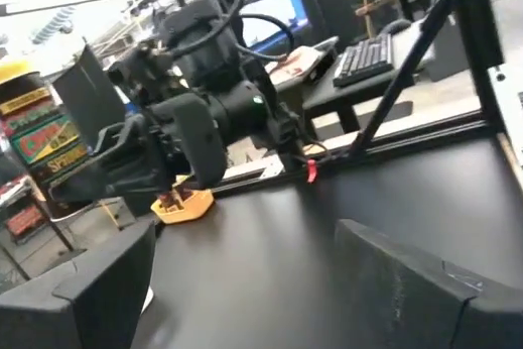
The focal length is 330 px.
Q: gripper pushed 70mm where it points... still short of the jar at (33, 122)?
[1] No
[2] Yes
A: 2
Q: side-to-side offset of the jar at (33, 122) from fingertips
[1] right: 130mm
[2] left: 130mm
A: 2
